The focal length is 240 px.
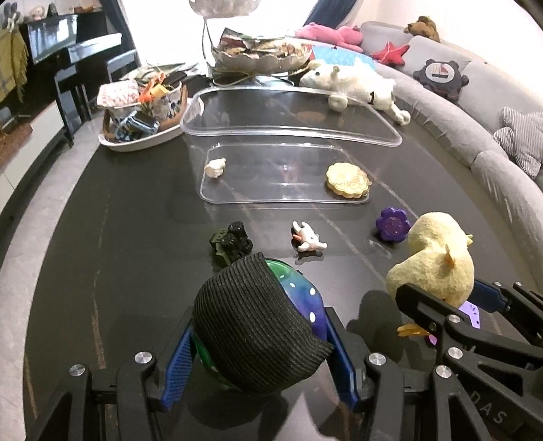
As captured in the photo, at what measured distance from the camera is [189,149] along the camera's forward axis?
0.35m

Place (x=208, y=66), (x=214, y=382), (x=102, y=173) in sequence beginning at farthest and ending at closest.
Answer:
1. (x=208, y=66)
2. (x=102, y=173)
3. (x=214, y=382)

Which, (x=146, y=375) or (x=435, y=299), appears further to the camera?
(x=435, y=299)

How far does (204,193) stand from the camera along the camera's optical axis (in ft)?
0.91

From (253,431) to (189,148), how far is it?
0.37 m

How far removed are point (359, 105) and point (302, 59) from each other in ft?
1.17

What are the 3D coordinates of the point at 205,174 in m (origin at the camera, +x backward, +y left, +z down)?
(-0.301, 0.085, -0.062)

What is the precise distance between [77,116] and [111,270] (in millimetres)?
2136

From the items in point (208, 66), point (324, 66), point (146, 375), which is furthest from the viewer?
point (208, 66)

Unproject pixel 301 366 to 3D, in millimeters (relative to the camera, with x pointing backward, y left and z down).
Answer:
(-73, -11, 51)

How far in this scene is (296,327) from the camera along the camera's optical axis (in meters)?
0.08

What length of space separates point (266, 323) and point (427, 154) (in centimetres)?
52.6

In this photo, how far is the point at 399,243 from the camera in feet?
0.82

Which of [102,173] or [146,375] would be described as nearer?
[146,375]

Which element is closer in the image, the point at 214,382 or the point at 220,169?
the point at 214,382

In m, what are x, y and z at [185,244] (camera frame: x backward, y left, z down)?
(-0.227, 0.085, 0.023)

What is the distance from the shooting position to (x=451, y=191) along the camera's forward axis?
34.9cm

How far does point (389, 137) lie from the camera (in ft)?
0.81

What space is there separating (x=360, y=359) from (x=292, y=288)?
37 millimetres

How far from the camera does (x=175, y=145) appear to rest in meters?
0.36

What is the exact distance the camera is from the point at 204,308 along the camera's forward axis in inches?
3.34

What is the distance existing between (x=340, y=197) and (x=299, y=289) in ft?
0.73

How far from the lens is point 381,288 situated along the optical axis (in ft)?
0.69
